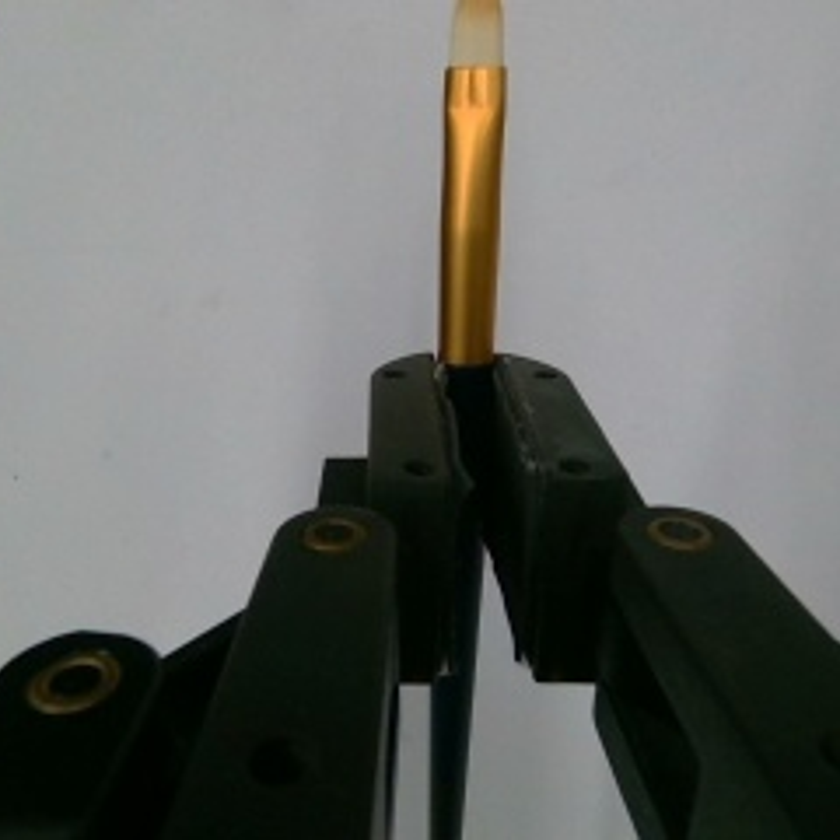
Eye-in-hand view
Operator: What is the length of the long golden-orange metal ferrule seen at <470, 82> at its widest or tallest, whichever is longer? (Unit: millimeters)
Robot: 33 millimeters
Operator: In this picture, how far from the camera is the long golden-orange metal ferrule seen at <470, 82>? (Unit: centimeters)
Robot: 8.0 centimeters
